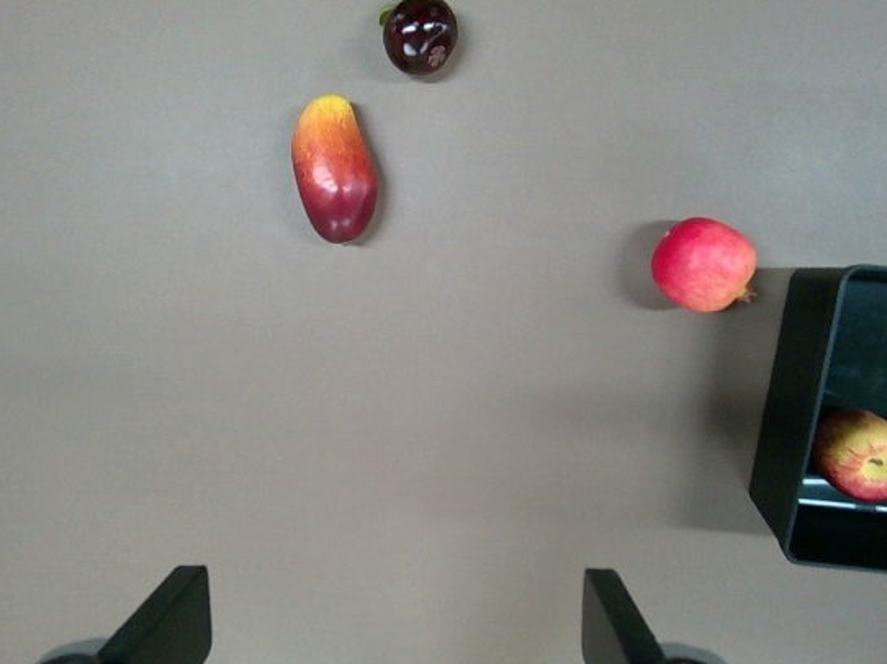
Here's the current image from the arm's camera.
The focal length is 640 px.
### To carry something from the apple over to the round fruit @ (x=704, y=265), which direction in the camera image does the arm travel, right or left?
left

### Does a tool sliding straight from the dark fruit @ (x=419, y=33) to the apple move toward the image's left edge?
no

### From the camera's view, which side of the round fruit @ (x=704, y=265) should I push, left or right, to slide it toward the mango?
right

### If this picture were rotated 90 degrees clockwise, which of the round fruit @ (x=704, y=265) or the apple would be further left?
the apple

